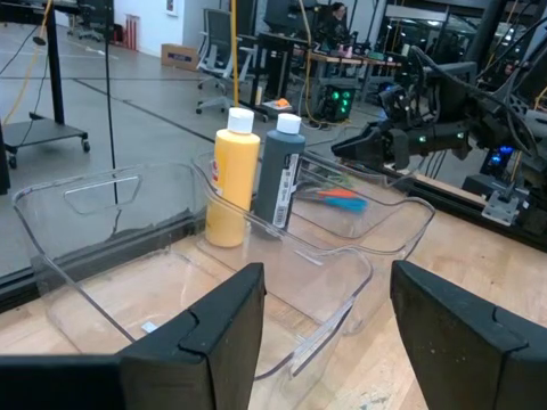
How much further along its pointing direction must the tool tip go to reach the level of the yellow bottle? 30.2cm
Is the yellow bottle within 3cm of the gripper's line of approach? no
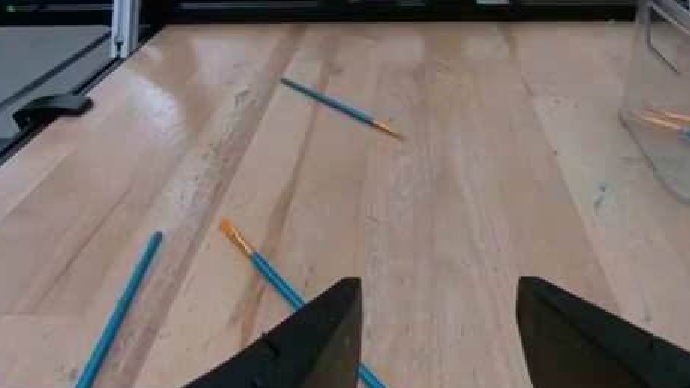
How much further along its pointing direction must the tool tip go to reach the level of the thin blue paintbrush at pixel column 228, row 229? 18.3cm
